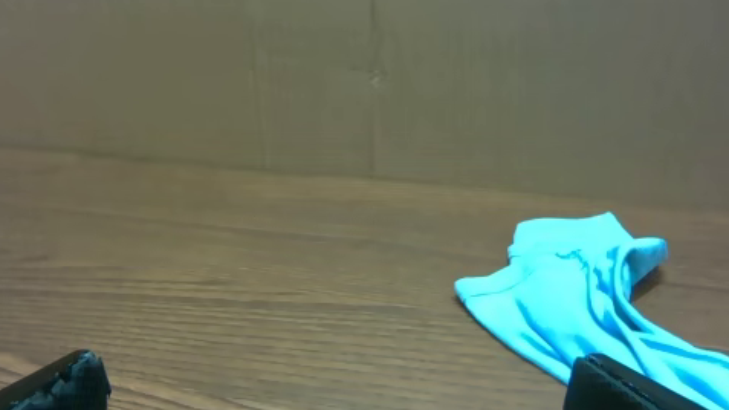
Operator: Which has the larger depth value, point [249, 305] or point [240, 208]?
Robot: Point [240, 208].
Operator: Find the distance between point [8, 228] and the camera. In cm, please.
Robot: Roughly 51.1cm.
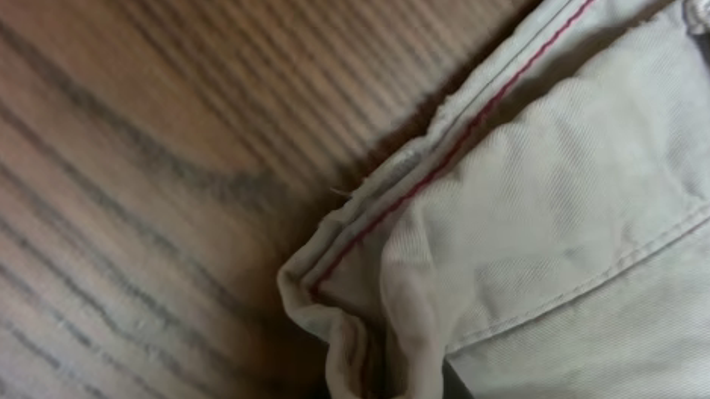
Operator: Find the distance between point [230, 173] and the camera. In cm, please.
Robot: Roughly 9.2cm.
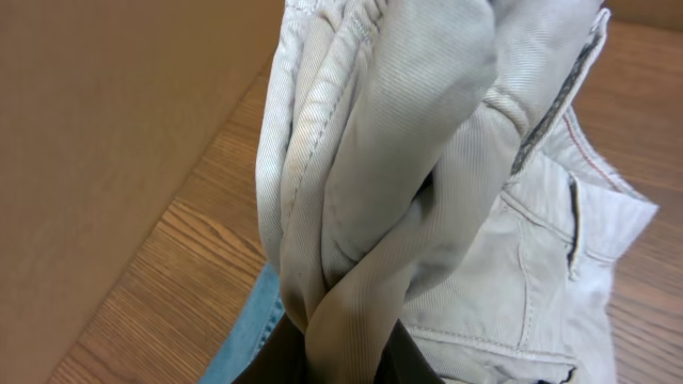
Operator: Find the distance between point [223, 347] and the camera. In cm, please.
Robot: Roughly 29.6cm.
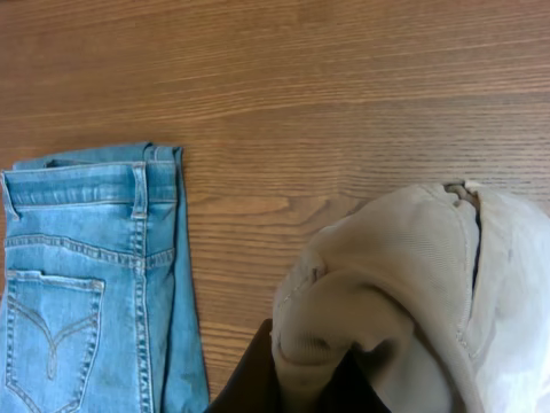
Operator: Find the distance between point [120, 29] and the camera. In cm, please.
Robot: Roughly 44.5cm.
